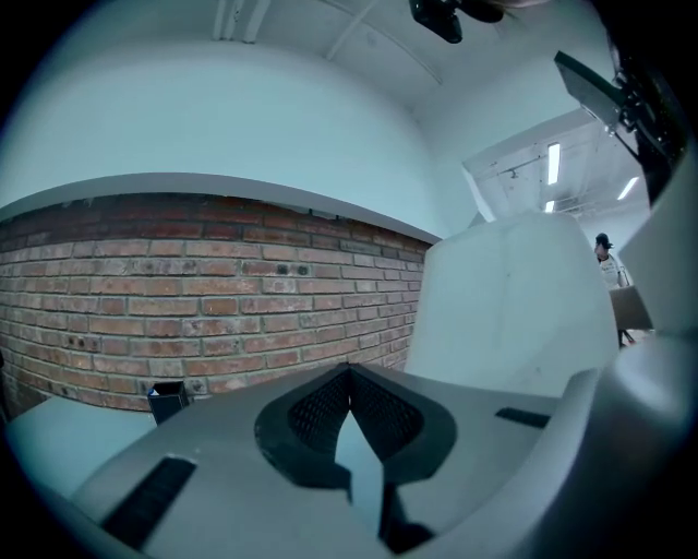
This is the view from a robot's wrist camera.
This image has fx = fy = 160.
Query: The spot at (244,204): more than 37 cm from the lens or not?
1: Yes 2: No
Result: 1
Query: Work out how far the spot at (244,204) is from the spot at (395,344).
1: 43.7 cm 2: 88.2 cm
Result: 2
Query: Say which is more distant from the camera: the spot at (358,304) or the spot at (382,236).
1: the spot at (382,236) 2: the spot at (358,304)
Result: 1
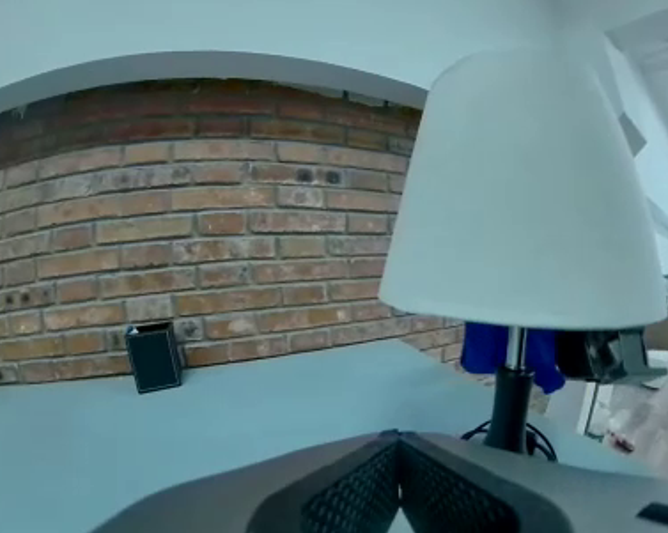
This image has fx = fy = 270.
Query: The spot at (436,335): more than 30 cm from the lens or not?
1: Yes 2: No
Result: 1
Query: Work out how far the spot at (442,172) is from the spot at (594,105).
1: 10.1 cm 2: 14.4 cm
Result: 1
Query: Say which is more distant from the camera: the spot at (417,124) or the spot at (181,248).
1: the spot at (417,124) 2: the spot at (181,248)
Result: 1
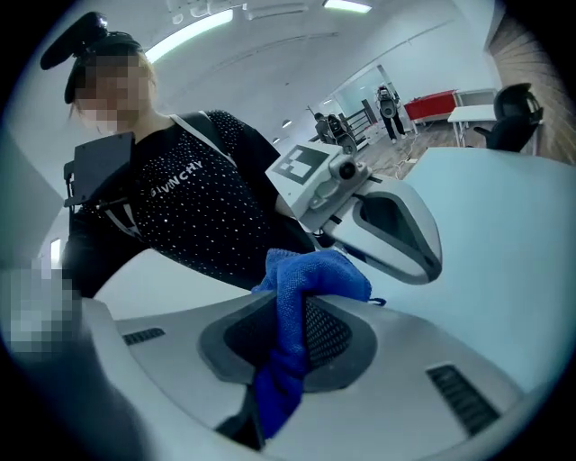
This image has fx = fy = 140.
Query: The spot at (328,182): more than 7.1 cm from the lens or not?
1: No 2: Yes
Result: 2
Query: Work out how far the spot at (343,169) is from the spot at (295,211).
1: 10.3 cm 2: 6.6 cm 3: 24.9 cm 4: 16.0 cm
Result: 2
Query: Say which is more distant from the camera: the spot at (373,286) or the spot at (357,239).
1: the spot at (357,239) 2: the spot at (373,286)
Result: 2
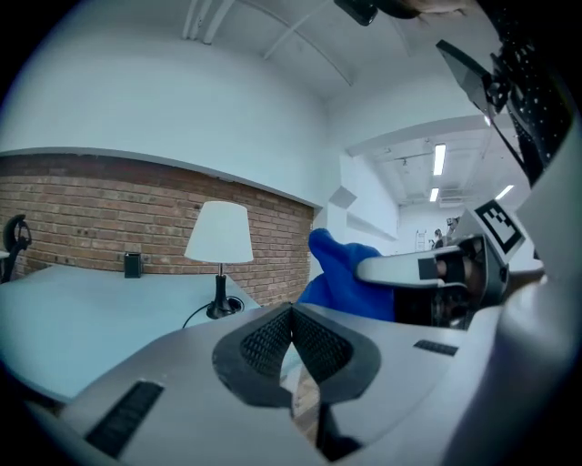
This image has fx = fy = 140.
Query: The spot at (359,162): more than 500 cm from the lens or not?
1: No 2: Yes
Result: 1
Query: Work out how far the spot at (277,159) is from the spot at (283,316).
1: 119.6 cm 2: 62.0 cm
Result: 1
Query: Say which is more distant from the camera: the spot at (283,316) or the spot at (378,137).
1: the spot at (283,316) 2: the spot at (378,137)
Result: 2
